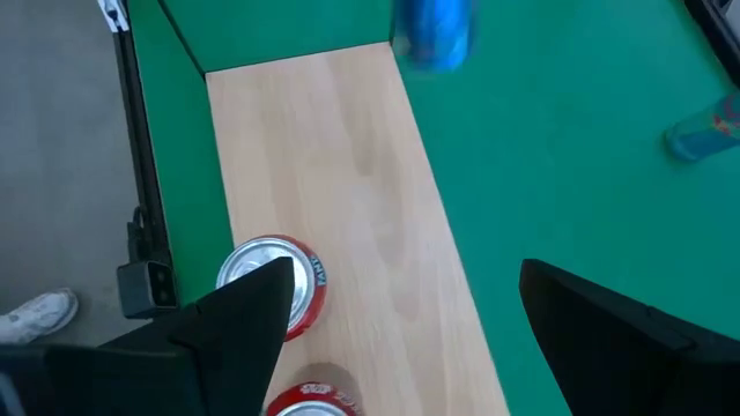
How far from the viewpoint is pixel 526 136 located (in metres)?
0.441

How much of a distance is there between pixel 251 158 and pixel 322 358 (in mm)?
199

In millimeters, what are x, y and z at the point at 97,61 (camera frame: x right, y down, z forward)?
(-943, -512, 1278)

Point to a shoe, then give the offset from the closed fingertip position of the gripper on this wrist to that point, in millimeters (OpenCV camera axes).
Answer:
[42,314], offset (-863, 252, 852)

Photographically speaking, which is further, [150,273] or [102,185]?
[102,185]

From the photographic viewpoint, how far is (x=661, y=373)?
60 mm

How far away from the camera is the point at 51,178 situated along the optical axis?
1.153 metres

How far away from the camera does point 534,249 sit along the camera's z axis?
406 millimetres

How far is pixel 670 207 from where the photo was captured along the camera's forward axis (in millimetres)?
430

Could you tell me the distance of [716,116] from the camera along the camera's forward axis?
1.275 feet

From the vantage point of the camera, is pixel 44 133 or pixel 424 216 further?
pixel 44 133

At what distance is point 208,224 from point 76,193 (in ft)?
3.483

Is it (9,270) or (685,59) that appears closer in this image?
(685,59)

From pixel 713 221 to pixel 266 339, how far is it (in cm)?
54.2

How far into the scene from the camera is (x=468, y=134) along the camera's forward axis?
437 millimetres

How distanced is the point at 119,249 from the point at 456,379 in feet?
3.716

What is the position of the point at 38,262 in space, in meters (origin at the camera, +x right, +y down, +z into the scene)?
(-0.967, 0.153, 1.079)

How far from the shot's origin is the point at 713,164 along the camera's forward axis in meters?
0.448
